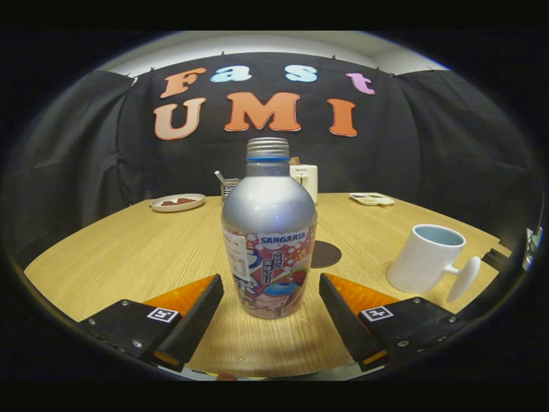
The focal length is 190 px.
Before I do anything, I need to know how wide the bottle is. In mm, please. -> 58 millimeters
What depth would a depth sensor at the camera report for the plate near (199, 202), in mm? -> 561 millimeters
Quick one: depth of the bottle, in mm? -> 103 millimeters
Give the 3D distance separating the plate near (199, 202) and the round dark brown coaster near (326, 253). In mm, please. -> 442 millimeters
